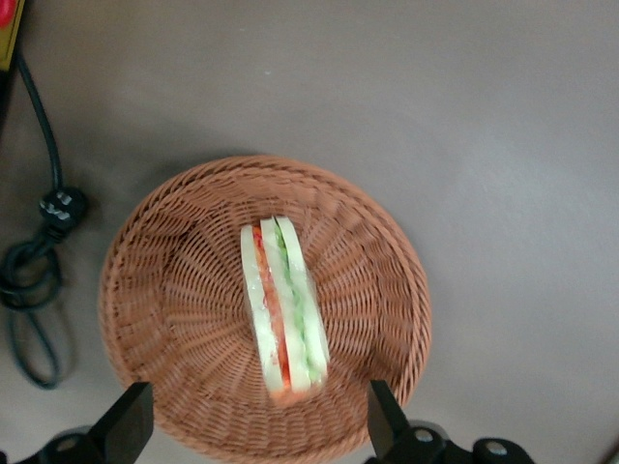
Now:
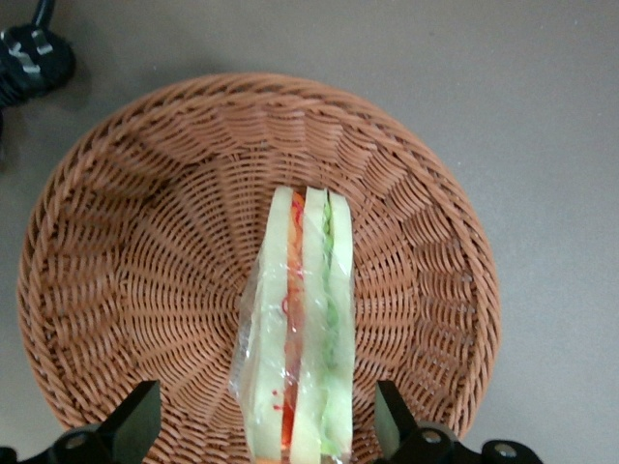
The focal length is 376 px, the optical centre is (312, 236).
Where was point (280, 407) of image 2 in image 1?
[276, 362]
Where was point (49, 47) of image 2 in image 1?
[69, 198]
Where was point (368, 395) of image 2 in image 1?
[365, 344]
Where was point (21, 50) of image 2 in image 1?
[55, 208]
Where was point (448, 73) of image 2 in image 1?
[325, 106]
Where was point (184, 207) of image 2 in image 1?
[189, 264]
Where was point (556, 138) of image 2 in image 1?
[418, 117]
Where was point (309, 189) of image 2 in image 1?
[262, 222]
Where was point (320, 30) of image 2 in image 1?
[230, 113]
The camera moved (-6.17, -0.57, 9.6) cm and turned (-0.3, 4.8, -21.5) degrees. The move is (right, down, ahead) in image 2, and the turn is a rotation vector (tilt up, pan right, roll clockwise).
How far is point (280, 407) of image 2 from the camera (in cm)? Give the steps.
In image 1: (276, 362)
Lens distortion: small
With the camera's turn undone = (276, 362) rotated by (0.3, -4.8, 21.5) degrees = (200, 334)
Disparity in x = 200 - 280 = -80 px
Pixels from centre = 200 - 312 = -112 px
Depth = (focal length * move right - pixels from centre * move ahead) / disparity = (376 * (-6.17) - (-112) * 9.6) / (-80) = (-2319.92 - (-1075.2)) / (-80) = -1244.72 / (-80) = 15.6 cm
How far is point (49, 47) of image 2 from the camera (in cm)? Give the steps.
In image 1: (69, 198)
Lens distortion: small
With the camera's turn undone = (69, 198) rotated by (0.3, -4.8, 21.5) degrees = (56, 96)
Disparity in y = 96 - 47 = 49 px
Pixels from centre = 96 - 236 = -140 px
Depth = (focal length * move down - pixels from centre * move ahead) / disparity = (376 * (-0.57) - (-140) * 9.6) / 49 = (-214.32 - (-1344)) / 49 = 1129.68 / 49 = 23.1 cm
